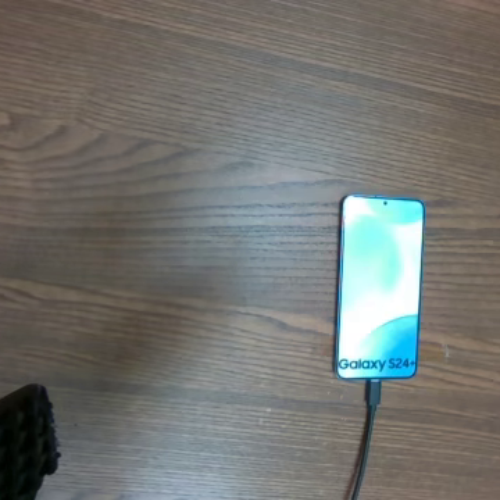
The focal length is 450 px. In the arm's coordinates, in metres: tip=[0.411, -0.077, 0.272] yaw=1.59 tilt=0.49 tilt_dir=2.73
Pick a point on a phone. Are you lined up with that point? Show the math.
Phone: pixel (384, 221)
Where the gripper would land: (196, 288)
Gap right in the picture ≈ 0.157 m
Gap up in the picture ≈ 0.056 m
Picture right, in the arm's axes = (cos(yaw), sin(yaw)) = (cos(1.59), sin(1.59)) = (-0.019, 1.000)
Picture up, in the arm's axes = (-sin(yaw), cos(yaw)) = (-1.000, -0.019)
Move = gap right × picture right + gap up × picture up = 0.157 × (-0.019, 1.000) + 0.056 × (-1.000, -0.019) = (-0.059, 0.156) m
Goal = tip + move = (0.411, -0.077) + (-0.059, 0.156) = (0.352, 0.079) m
Distance to move = √((-0.059)² + 0.156²) = 0.167 m
Lined up (within 0.02 m)? 0.167 ≥ 0.02, so no
